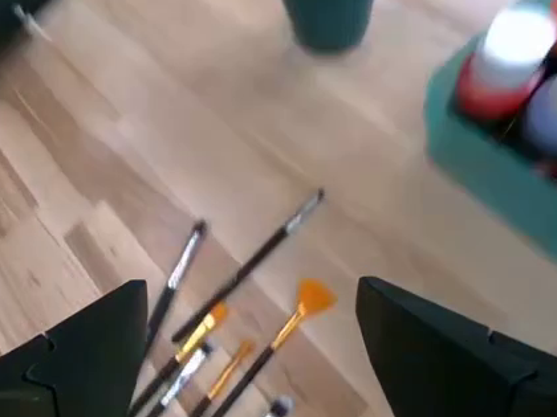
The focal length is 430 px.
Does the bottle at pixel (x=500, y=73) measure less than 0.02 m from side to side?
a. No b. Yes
a
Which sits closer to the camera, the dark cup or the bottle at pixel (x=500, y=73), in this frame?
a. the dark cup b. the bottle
b
